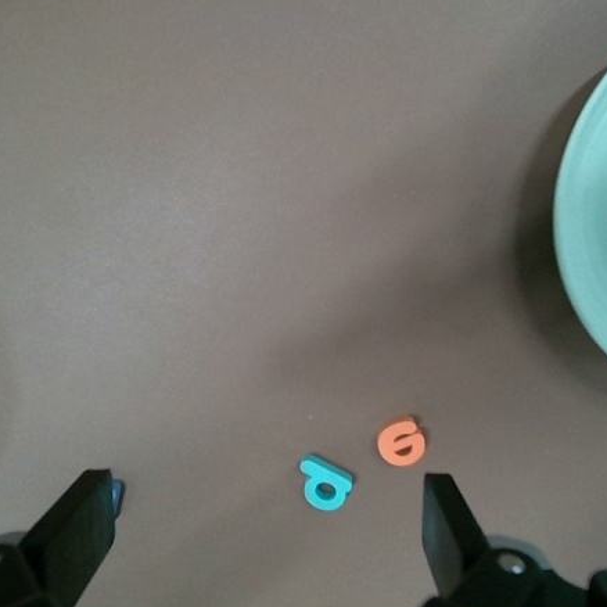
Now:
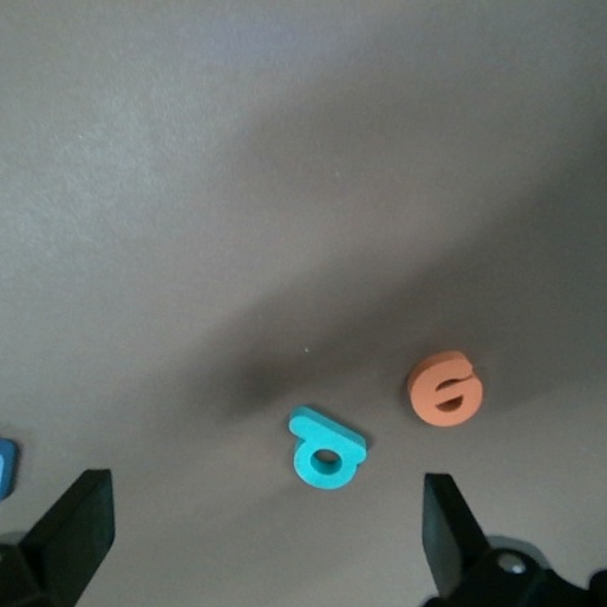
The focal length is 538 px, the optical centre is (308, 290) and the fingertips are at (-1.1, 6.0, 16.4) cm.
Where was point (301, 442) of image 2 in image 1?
[308, 478]
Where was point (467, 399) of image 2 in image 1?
[415, 447]
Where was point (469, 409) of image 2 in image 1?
[416, 454]
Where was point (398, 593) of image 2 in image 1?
[384, 589]
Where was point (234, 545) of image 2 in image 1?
[265, 552]
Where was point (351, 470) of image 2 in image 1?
[342, 497]
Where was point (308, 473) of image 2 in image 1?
[314, 499]
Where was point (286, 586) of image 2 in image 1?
[301, 584]
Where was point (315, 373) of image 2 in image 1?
[316, 432]
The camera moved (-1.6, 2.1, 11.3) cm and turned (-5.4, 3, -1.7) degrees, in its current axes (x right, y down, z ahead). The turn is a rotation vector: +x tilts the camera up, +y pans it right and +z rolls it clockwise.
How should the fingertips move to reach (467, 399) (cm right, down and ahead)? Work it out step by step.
Same point in image 1: (415, 447)
Lens distortion: small
Corrected for the turn = (415, 447) rotated by (5.4, -3, 1.7) degrees = (380, 395)
Parallax in x = 380 - 467 = -87 px
Pixels from centre = 380 - 308 = 72 px
Depth = (focal length * move right - pixels from centre * move ahead) / parallax = (538 * (-1.6) - 72 * 11.3) / (-87) = (-860.8 - 813.6) / (-87) = -1674.4 / (-87) = 19.2 cm
Right of the camera = (x - centre x) * depth / focal length = (467 - 308) * 19.2 / 538 = 5.7 cm
Down from the camera = (y - centre y) * depth / focal length = (399 - 290) * 19.2 / 538 = 3.9 cm
From the fingertips = (right, down, depth) - fingertips = (5.7, 3.9, 19.2) - (-1.1, 6.0, 16.4) = (6.8, -2.1, 2.8) cm
Between the fingers? no
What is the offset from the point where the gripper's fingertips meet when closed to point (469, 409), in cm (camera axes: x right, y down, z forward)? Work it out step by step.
Same point in image 1: (416, 454)
Lens distortion: small
Corrected for the turn = (416, 454) rotated by (5.4, -3, 1.7) degrees = (381, 401)
Parallax in x = 381 - 469 = -88 px
Pixels from centre = 381 - 308 = 73 px
Depth = (focal length * move right - pixels from centre * move ahead) / parallax = (538 * (-1.6) - 73 * 11.3) / (-88) = (-860.8 - 824.9) / (-88) = -1685.7 / (-88) = 19.2 cm
Right of the camera = (x - centre x) * depth / focal length = (469 - 308) * 19.2 / 538 = 5.7 cm
Down from the camera = (y - centre y) * depth / focal length = (409 - 290) * 19.2 / 538 = 4.2 cm
From the fingertips = (right, down, depth) - fingertips = (5.7, 4.2, 19.2) - (-1.1, 6.0, 16.4) = (6.8, -1.8, 2.8) cm
Between the fingers? no
